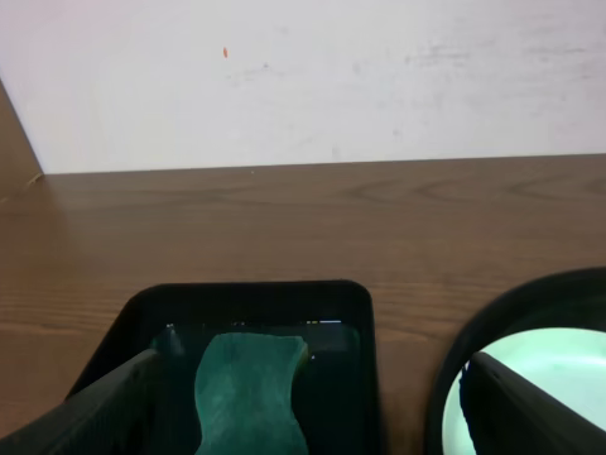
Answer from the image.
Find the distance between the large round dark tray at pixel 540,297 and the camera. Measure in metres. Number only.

0.317

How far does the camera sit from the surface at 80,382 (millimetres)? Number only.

258

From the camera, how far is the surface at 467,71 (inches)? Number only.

20.8

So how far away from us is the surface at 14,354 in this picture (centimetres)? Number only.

34.4

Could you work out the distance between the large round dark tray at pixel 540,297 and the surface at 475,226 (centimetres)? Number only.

13.3

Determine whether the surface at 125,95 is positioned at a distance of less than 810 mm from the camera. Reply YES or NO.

YES

